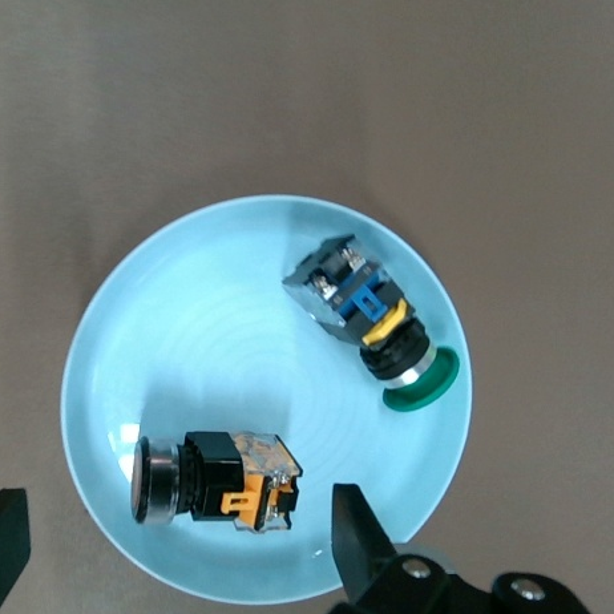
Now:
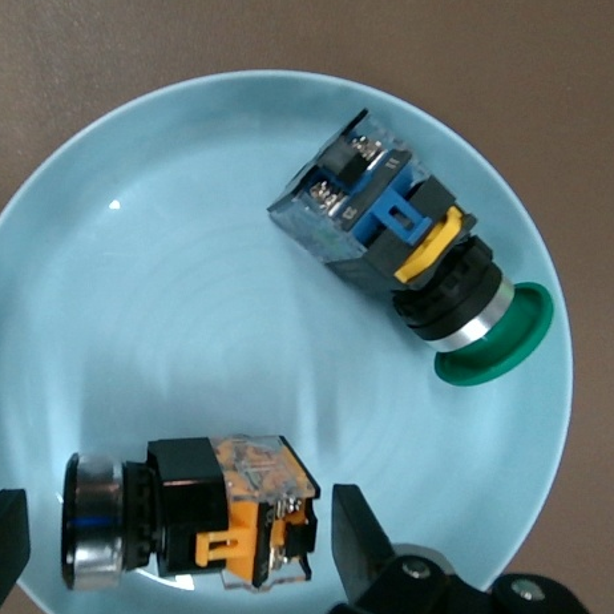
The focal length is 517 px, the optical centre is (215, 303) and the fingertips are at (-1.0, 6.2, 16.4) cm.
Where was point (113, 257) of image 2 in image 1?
[171, 307]
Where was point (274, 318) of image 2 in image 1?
[278, 354]
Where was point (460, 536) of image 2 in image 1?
[390, 510]
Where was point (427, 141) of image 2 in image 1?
[390, 249]
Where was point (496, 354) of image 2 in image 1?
[422, 392]
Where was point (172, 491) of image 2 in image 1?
[210, 465]
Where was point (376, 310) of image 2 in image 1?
[348, 355]
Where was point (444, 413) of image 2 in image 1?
[387, 429]
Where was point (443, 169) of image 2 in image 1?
[398, 267]
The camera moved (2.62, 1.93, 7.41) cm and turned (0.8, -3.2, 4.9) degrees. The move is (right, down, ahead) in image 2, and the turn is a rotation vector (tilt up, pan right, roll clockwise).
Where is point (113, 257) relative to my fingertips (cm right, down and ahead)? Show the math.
Match in image 1: (171, 307)
Lens distortion: small
Corrected for the turn = (171, 307) rotated by (-0.8, 3.2, -4.9) degrees = (201, 317)
Shift in x = 201 − 113 = 88 px
Pixels from centre = 201 − 215 = -14 px
Depth = (focal length × move right − pixels from centre × move ahead) / shift = (517 × 2.62 − (-14) × 7.41) / 88 = (1354.54 − (-103.74)) / 88 = 1458.28 / 88 = 16.6 cm
Right of the camera = (x − centre x) × depth / focal length = (113 − 215) × 16.6 / 517 = -3.3 cm
Down from the camera = (y − centre y) × depth / focal length = (257 − 303) × 16.6 / 517 = -1.5 cm
Offset = (right, down, depth) − fingertips = (-3.3, -1.5, 16.6) − (-1.0, 6.2, 16.4) = (-2.3, -7.7, 0.2) cm
Between the fingers? no
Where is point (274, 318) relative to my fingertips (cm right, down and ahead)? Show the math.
Match in image 1: (278, 354)
Lens distortion: small
Corrected for the turn = (278, 354) rotated by (-0.8, 3.2, -4.9) degrees = (312, 355)
Shift in x = 312 − 274 = 38 px
Pixels from centre = 312 − 215 = 97 px
Depth = (focal length × move right − pixels from centre × move ahead) / shift = (517 × 2.62 − 97 × 7.41) / 38 = (1354.54 − 718.77) / 38 = 635.77 / 38 = 16.7 cm
Right of the camera = (x − centre x) × depth / focal length = (274 − 215) × 16.7 / 517 = 1.9 cm
Down from the camera = (y − centre y) × depth / focal length = (318 − 303) × 16.7 / 517 = 0.5 cm
Offset = (right, down, depth) − fingertips = (1.9, 0.5, 16.7) − (-1.0, 6.2, 16.4) = (2.9, -5.7, 0.3) cm
Between the fingers? no
